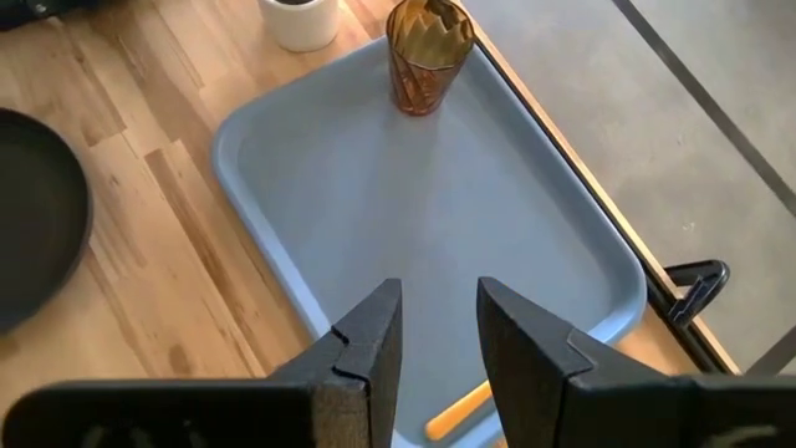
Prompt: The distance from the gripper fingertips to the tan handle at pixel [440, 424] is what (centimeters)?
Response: Looks like 35.8 cm.

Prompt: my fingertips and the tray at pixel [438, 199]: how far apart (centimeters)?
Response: About 37.6 cm from the tray at pixel [438, 199].

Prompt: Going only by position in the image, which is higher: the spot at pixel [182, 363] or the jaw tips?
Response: In the image, the jaw tips appear higher than the spot at pixel [182, 363].

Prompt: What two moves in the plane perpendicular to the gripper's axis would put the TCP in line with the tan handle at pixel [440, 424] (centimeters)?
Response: It's 2.5 cm to the right and 28.2 cm down.

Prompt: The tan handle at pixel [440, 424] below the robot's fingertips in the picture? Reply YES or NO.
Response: YES.

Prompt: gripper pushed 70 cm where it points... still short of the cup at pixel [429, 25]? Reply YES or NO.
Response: NO.

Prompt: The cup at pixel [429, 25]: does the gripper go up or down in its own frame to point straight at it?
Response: For pointing at the cup at pixel [429, 25], the required vertical shift in the tool frame is up.

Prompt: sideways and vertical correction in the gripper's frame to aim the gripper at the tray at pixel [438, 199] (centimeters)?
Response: The sideways and vertical offset from the gripper's axis to the tray at pixel [438, 199] is 2.7 cm to the right and 8.5 cm down.

